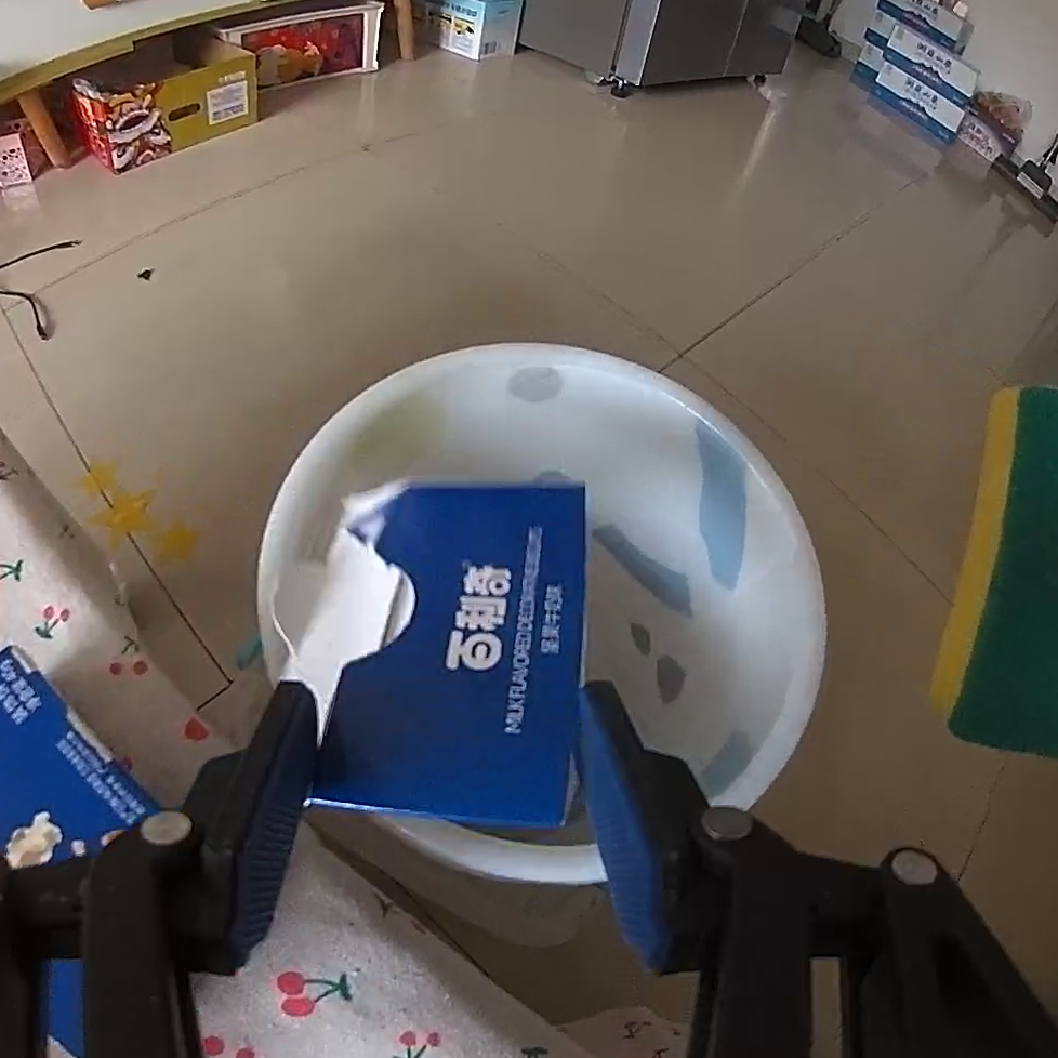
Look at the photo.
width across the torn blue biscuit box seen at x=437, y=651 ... 5.7 centimeters.
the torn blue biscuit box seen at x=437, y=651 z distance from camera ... 12.4 centimeters.
